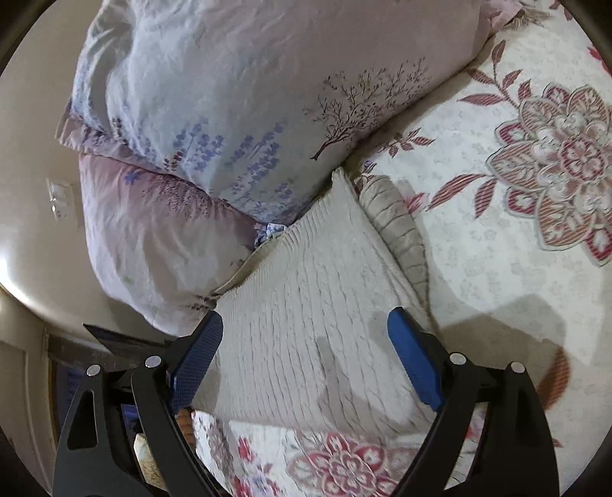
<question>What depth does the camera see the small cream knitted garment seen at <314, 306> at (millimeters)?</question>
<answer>225 millimeters</answer>
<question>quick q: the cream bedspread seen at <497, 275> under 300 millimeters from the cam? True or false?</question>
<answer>true</answer>
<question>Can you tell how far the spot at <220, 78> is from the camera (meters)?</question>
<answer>0.152 meters</answer>
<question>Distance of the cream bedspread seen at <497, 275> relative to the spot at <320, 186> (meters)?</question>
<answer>0.208 meters</answer>
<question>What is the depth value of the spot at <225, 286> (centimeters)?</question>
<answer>39.8 centimeters</answer>
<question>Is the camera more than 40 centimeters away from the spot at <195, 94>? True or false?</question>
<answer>false</answer>
